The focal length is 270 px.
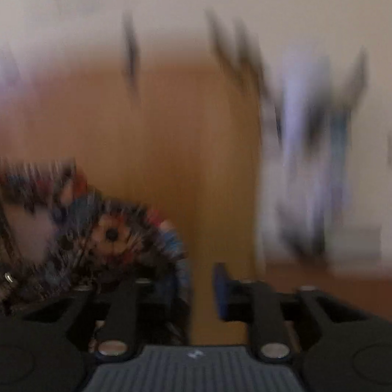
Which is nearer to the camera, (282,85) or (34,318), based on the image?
(34,318)

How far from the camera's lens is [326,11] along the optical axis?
27.3 cm

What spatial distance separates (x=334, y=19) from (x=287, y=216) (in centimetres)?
27.4

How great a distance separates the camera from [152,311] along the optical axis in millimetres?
84

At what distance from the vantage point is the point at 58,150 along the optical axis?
12.90 inches

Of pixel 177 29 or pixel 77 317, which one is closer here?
pixel 77 317

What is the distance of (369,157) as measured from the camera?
0.291 m

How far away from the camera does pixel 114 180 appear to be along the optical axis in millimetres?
326

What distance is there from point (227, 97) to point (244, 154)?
0.071 m

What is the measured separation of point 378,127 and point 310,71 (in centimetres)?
11.2

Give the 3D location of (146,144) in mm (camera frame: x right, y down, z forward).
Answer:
(-59, -62, 318)

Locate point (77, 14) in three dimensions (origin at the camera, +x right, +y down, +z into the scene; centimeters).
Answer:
(-16.6, -25.9, 29.7)

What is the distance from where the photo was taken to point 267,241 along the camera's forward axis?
321 mm

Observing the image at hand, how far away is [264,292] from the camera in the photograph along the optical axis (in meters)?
0.088

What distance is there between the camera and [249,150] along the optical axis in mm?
308

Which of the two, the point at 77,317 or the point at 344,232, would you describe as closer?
the point at 77,317

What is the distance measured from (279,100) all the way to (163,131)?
14.1 centimetres
